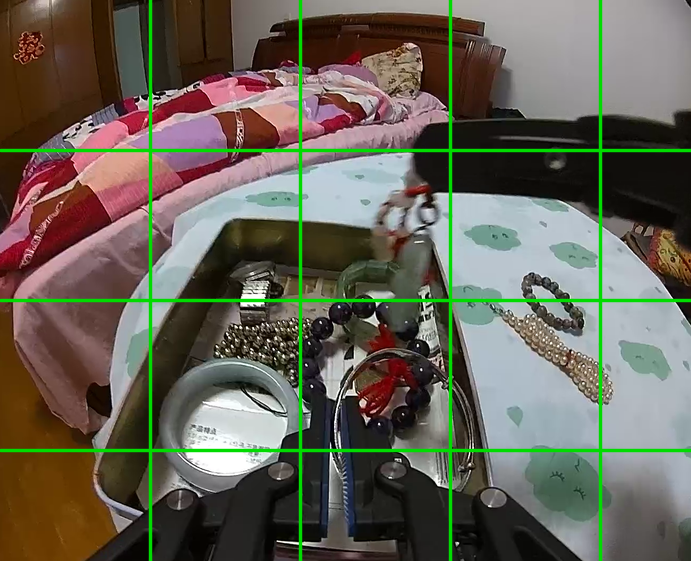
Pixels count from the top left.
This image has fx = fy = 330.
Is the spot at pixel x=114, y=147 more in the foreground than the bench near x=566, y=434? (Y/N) N
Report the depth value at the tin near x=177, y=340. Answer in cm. 16
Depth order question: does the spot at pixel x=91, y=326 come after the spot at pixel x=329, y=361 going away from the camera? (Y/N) Y
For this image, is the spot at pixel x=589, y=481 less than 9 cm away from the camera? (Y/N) N
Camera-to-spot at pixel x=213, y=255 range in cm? 21
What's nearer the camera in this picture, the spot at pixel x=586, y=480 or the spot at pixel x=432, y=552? spot at pixel x=432, y=552
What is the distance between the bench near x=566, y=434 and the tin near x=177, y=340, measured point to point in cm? 25
